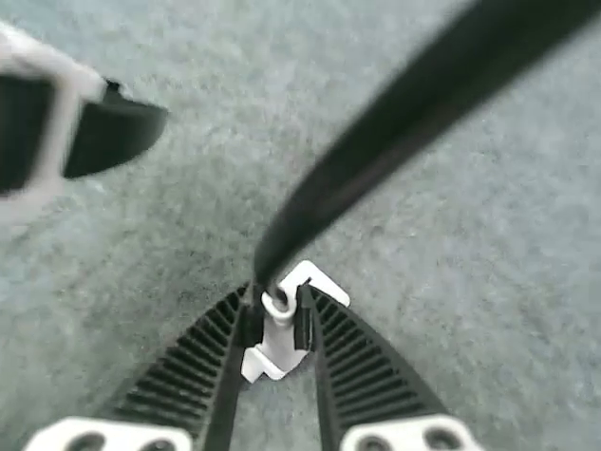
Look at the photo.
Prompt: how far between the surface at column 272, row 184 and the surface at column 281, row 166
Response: 1.3 cm

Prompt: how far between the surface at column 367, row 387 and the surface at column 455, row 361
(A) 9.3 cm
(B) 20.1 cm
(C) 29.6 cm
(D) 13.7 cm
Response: D

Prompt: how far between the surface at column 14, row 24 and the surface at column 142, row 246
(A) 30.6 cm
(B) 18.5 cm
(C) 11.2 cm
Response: B

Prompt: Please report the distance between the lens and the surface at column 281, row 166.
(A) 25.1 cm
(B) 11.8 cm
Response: A

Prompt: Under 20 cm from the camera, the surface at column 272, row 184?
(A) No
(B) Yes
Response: A

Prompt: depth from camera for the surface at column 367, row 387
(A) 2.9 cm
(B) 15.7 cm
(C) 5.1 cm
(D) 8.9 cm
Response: D

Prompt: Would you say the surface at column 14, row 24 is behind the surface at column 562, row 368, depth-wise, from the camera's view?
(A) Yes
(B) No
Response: A

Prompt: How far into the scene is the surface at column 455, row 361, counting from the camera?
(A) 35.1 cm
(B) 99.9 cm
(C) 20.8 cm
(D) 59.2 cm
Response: C

